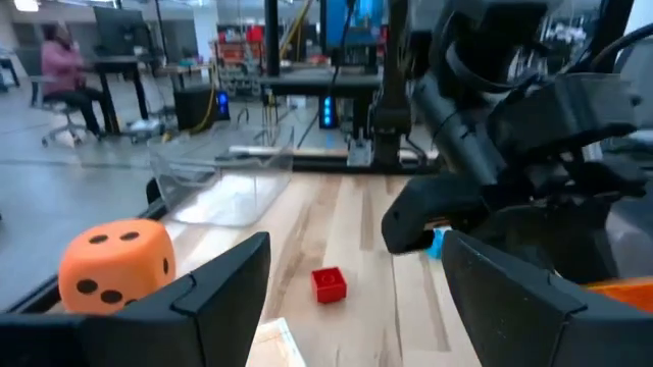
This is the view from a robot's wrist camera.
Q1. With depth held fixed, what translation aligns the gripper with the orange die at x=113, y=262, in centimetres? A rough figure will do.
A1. 20 cm left and 11 cm down

